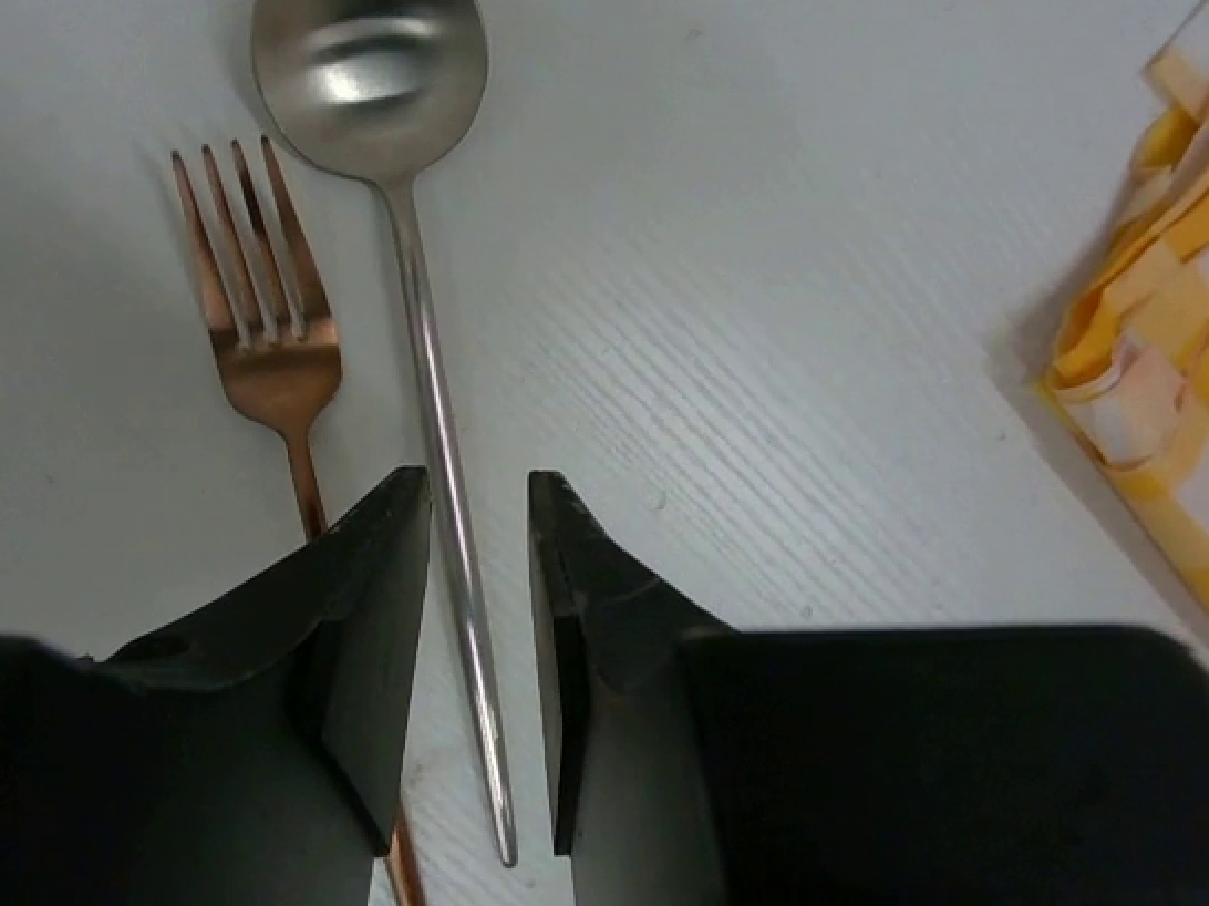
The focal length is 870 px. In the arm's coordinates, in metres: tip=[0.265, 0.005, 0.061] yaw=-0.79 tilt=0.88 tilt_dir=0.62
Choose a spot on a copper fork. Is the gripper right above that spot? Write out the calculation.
Copper fork: pixel (275, 346)
Going straight down, the gripper lands at: (459, 454)
Error right in the image ~ -0.039 m
Error up in the image ~ 0.025 m
Image right, in the arm's axes = (cos(yaw), sin(yaw)) = (cos(-0.79), sin(-0.79)) = (0.704, -0.710)
Image up, in the arm's axes = (-sin(yaw), cos(yaw)) = (0.710, 0.704)
Move = error right * image right + error up * image up = -0.039 * (0.704, -0.710) + 0.025 * (0.710, 0.704) = (-0.010, 0.045) m
Target = tip + move = (0.265, 0.005) + (-0.010, 0.045) = (0.255, 0.050) m
Length of the move = sqrt((-0.010)**2 + 0.045**2) = 0.046 m
Lined up (within 0.02 m)? 0.046 >= 0.02, so no
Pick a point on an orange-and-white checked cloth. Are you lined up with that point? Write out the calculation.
Orange-and-white checked cloth: pixel (1134, 379)
Going straight down, the gripper lands at: (459, 454)
Error right in the image ~ 0.158 m
Error up in the image ~ 0.016 m
Image right, in the arm's axes = (cos(yaw), sin(yaw)) = (cos(-0.79), sin(-0.79)) = (0.704, -0.710)
Image up, in the arm's axes = (-sin(yaw), cos(yaw)) = (0.710, 0.704)
Move = error right * image right + error up * image up = 0.158 * (0.704, -0.710) + 0.016 * (0.710, 0.704) = (0.123, -0.101) m
Target = tip + move = (0.265, 0.005) + (0.123, -0.101) = (0.388, -0.096) m
Length of the move = sqrt(0.123**2 + (-0.101)**2) = 0.159 m
Lined up (within 0.02 m)? 0.159 >= 0.02, so no
